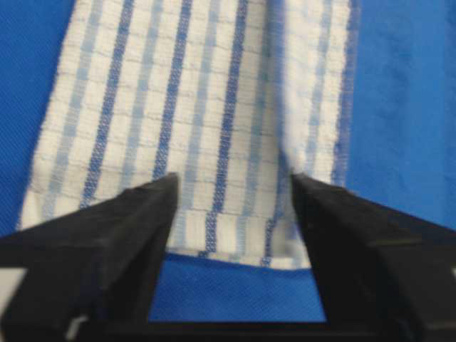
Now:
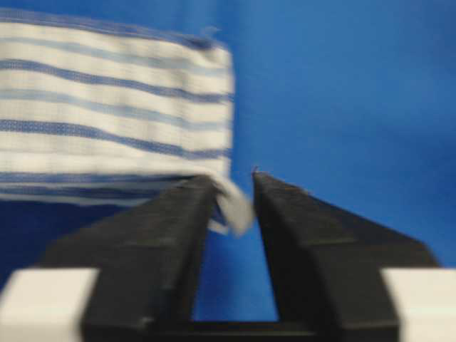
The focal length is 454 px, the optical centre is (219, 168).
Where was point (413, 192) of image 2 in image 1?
out of view
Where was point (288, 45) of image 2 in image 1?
out of view
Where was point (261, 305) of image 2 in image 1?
out of view
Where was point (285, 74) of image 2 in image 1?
out of view
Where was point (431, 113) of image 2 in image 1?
out of view
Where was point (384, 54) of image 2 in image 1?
out of view
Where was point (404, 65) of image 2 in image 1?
out of view
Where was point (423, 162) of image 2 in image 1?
out of view
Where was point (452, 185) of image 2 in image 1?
out of view
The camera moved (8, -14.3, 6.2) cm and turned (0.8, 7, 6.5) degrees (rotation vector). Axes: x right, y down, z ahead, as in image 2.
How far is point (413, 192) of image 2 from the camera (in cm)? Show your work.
In image 1: out of view, so can't triangulate
Depth by eye ~ 21.3 cm
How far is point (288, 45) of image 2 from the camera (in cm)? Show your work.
In image 1: out of view, so can't triangulate
Depth by eye ~ 22.3 cm
